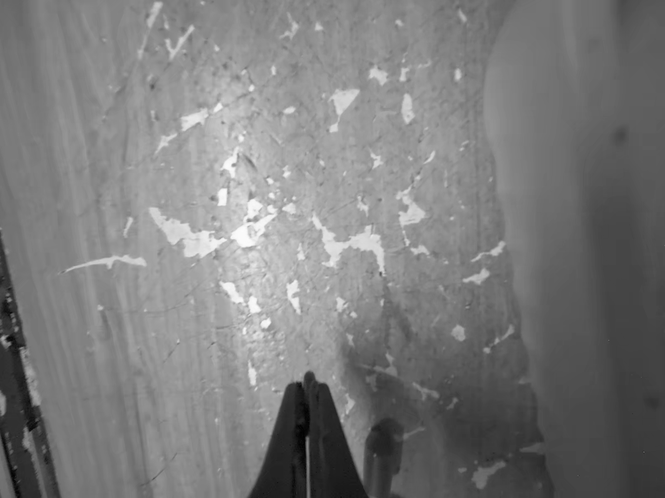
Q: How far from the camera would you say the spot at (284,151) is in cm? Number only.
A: 11.0
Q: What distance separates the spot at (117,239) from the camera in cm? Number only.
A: 12.8
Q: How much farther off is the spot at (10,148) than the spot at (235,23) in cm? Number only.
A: 2.5
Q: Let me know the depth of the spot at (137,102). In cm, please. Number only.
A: 11.6
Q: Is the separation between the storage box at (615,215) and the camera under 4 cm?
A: no
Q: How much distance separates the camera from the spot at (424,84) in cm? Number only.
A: 10.0
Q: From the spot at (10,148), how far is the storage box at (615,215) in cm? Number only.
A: 26.1
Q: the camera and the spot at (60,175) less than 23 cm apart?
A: yes
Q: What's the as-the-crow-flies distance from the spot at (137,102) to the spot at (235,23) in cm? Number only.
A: 5.4
